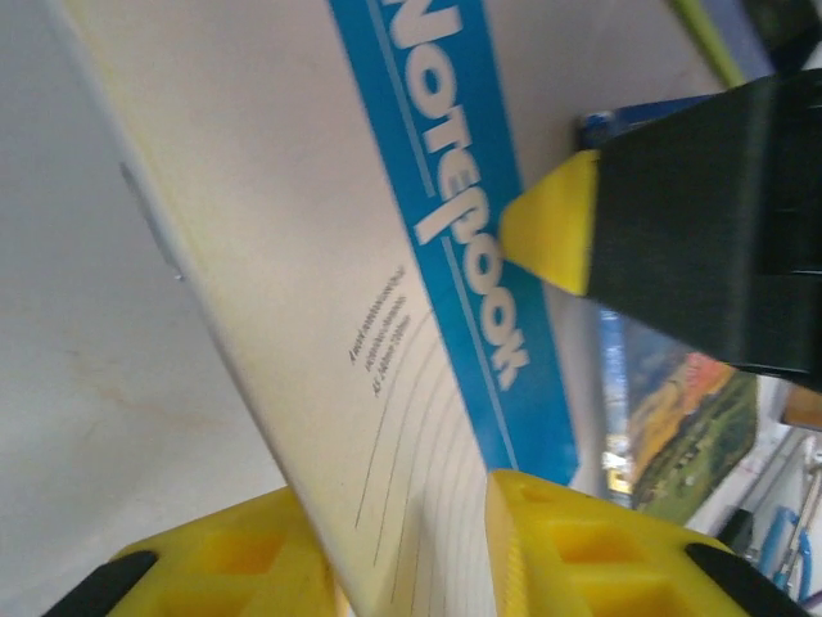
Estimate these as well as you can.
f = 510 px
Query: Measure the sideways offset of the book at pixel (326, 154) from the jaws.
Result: With respect to the gripper tips, the lateral displacement of the book at pixel (326, 154) is 2.1 cm to the left.
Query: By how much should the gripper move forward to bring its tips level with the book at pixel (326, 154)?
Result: Along the tool axis, the book at pixel (326, 154) sits beyond the tool tip by 5.0 cm.
